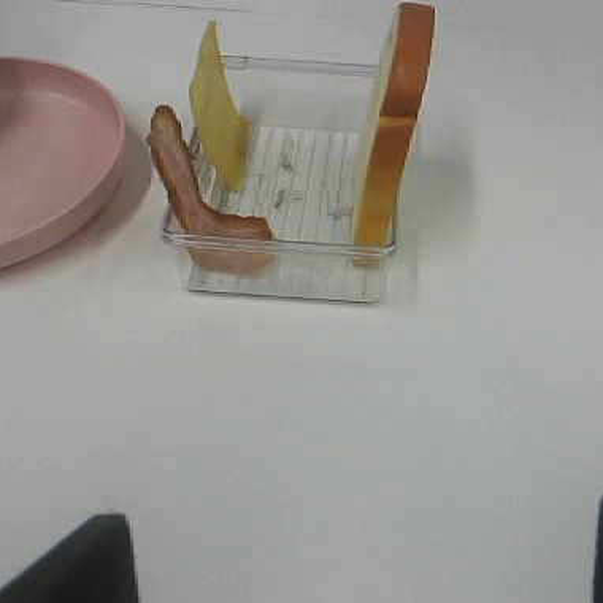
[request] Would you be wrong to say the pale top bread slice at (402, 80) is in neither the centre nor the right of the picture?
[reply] yes
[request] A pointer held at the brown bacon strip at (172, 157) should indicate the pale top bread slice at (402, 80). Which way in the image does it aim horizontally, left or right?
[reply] right
